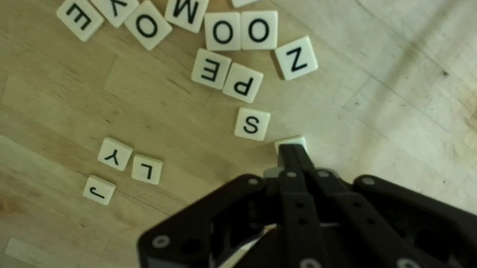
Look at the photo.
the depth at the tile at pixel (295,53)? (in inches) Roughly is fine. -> Roughly 6in from the viewpoint.
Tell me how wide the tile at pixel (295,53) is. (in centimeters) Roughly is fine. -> I'd say 2cm.
